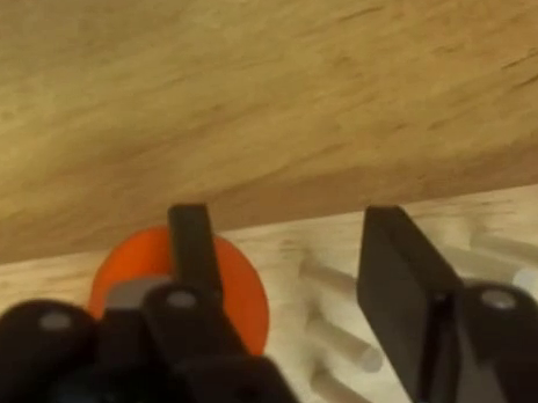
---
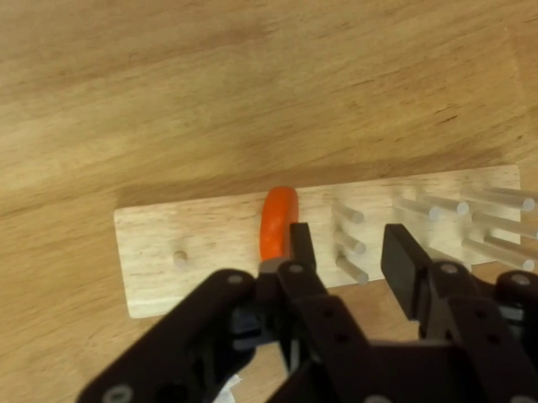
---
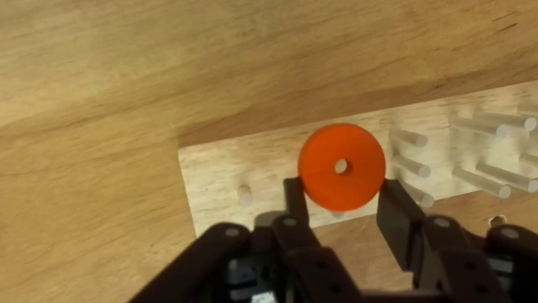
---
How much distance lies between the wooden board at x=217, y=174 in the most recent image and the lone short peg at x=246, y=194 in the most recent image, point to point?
Around 0.016 meters.
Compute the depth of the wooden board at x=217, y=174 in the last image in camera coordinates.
Around 0.187 meters.
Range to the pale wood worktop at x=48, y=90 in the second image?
Around 0.187 meters.
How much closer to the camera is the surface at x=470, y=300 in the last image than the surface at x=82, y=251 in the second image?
0.116 meters.
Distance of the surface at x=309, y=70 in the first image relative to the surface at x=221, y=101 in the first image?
Around 0.025 meters.
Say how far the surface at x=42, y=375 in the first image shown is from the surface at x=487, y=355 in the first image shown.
Around 0.057 meters.
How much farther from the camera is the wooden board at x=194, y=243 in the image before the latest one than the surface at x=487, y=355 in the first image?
0.082 meters.
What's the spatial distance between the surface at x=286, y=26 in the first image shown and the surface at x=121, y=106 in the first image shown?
Around 0.047 meters.
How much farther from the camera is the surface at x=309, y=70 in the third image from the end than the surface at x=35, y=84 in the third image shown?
0.040 meters.
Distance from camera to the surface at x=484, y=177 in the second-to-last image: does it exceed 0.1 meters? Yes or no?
Yes.
